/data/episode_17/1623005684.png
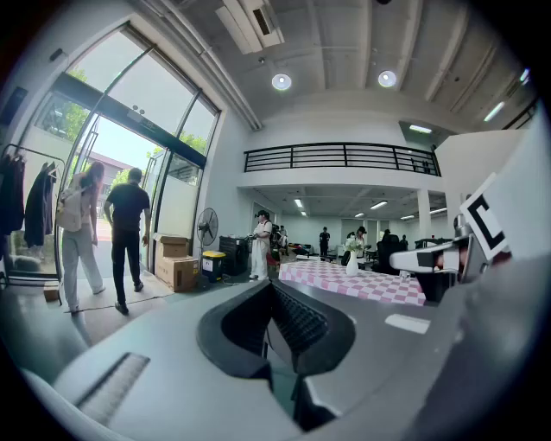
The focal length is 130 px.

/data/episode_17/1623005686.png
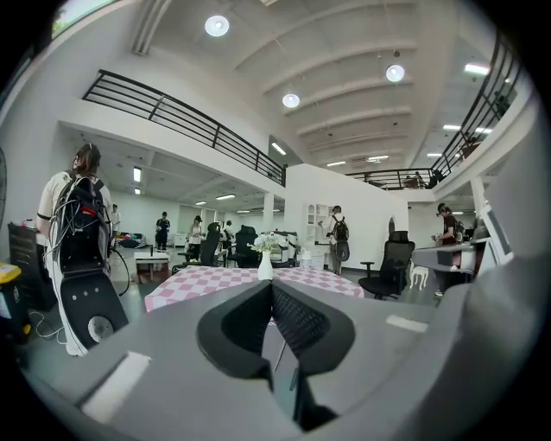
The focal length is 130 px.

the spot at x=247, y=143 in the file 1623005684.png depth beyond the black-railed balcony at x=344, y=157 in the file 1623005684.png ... 0.76 m
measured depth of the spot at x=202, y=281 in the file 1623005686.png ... 0.67 m
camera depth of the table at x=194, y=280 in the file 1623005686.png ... 0.65 m
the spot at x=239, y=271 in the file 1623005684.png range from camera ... 2.66 m
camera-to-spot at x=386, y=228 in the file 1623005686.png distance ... 2.76 m
